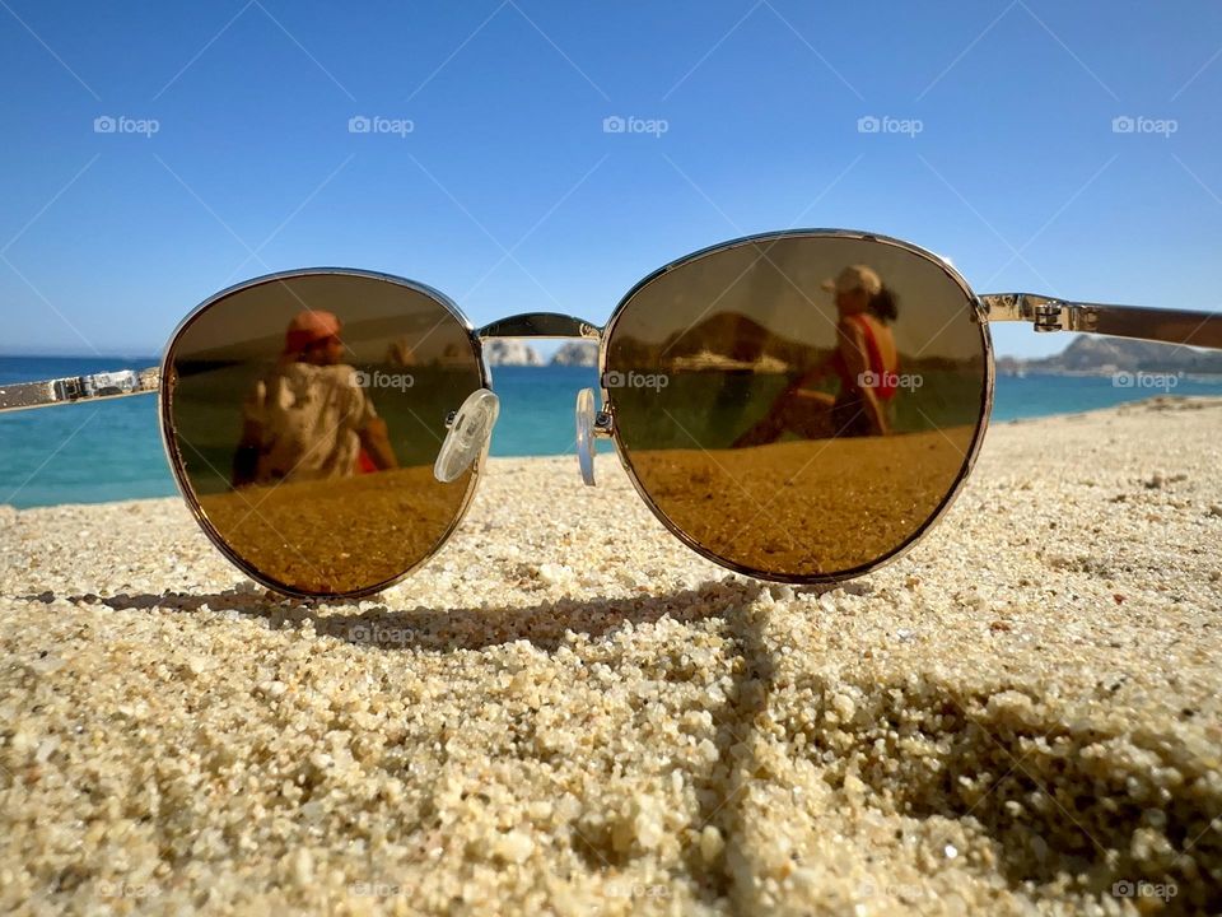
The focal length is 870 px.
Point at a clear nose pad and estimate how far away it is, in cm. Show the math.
Location: (586, 434)
Edge pixels: (584, 389), (587, 485)
Apparent span = √((587 − 584)² + (485 − 389)²) = 96 px
Physical span ≈ 1.4 cm
Depth = focal length × physical span ÷ apparent span = 870 × 1.4 ÷ 96 = 12.7 cm
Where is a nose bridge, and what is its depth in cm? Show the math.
Location: (540, 326)
Edge pixels: (475, 333), (600, 327)
Apparent span = √((600 − 475)² + (333 − 327)²) = 125 px
Physical span ≈ 1.7 cm
Depth = focal length × physical span ÷ apparent span = 870 × 1.7 ÷ 125 = 11.8 cm
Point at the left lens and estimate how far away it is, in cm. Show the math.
Location: (797, 400)
Edge pixels: (614, 415), (988, 381)
Apparent span = √((988 − 614)² + (415 − 381)²) = 376 px
Physical span ≈ 5.1 cm
Depth = focal length × physical span ÷ apparent span = 870 × 5.1 ÷ 376 = 11.8 cm
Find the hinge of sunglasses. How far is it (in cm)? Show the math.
Location: (1040, 311)
Edge pixels: (980, 302), (1097, 320)
Apparent span = √((1097 − 980)² + (320 − 302)²) = 118 px
Physical span ≈ 1.5 cm
Depth = focal length × physical span ÷ apparent span = 870 × 1.5 ÷ 118 = 11.1 cm
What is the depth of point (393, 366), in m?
0.12
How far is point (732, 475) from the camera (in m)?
0.12
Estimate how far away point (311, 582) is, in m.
0.13
